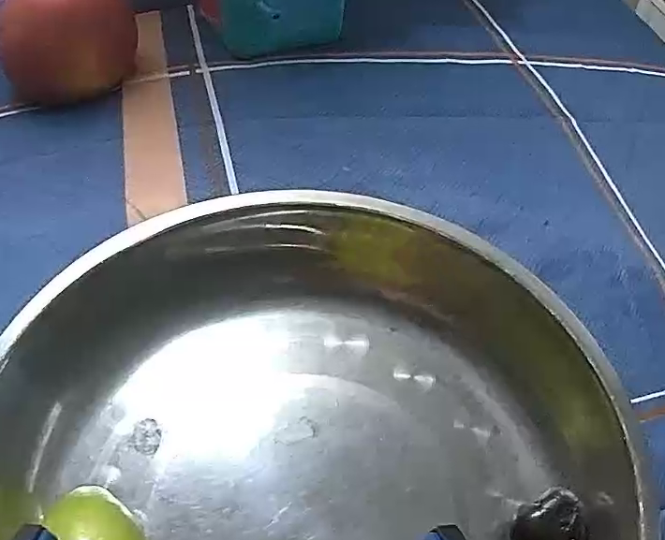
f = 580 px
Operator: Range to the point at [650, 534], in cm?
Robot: approximately 15.3 centimetres
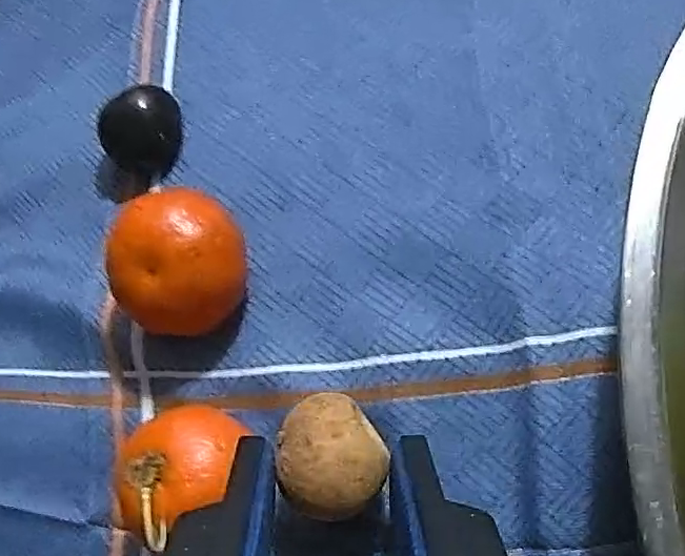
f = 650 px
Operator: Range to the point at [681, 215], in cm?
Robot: approximately 11.3 centimetres
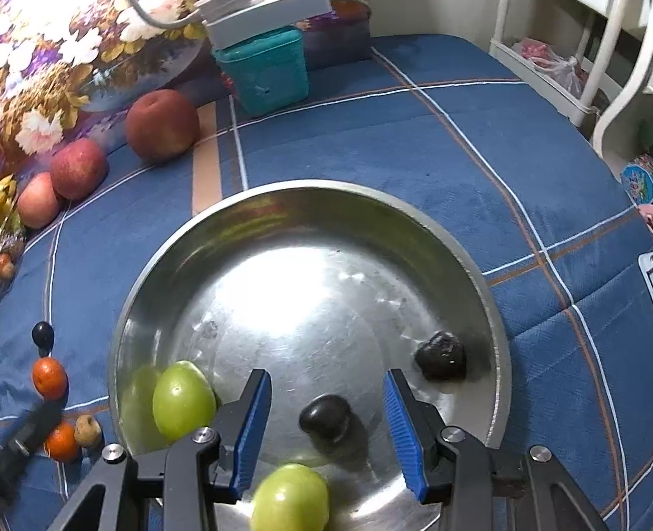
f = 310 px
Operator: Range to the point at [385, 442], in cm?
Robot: approximately 15.0 centimetres
